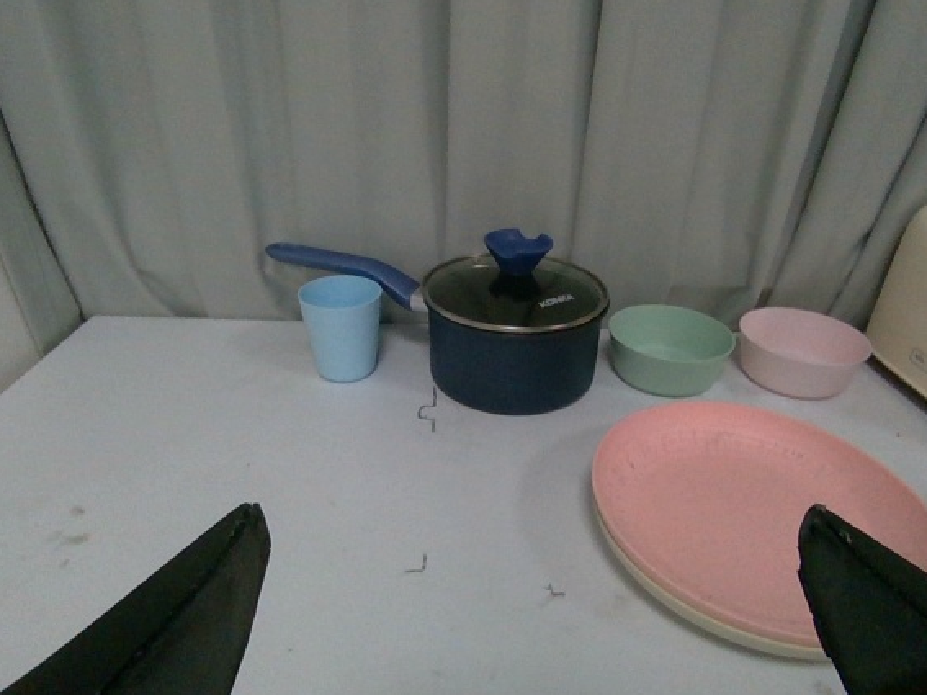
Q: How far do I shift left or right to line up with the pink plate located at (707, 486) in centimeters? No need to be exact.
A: right by 18 cm
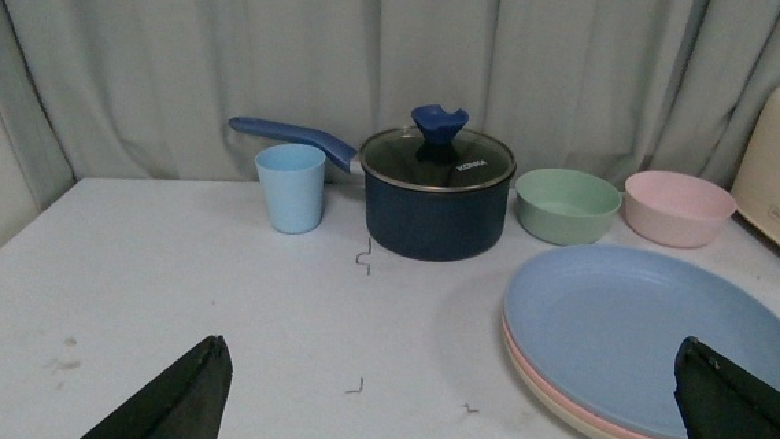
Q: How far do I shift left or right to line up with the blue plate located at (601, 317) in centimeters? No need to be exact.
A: right by 18 cm
